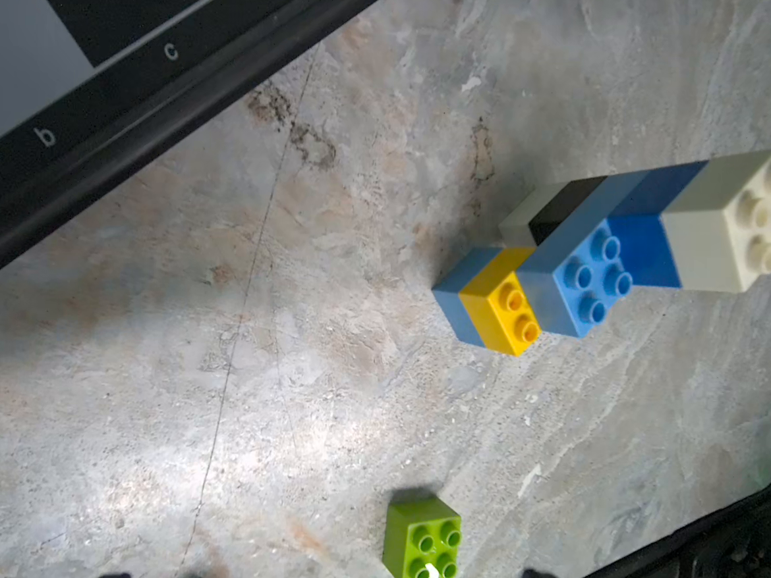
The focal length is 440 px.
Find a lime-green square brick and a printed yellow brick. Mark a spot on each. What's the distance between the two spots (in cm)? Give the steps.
Lime-green square brick: pixel (425, 526), depth ≈ 21.3 cm
Printed yellow brick: pixel (495, 301), depth ≈ 18.3 cm
Difference across the image ≈ 10.1 cm
Depth difference = 21.3 - 18.3 = 3.0 cm
Straight-line distance = √(difference across the image² + depth difference²) = √(10.1² + 3.0²) = 10.5 cm
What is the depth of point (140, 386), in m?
0.171
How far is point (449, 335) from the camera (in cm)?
22.3
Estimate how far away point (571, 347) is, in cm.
25.7
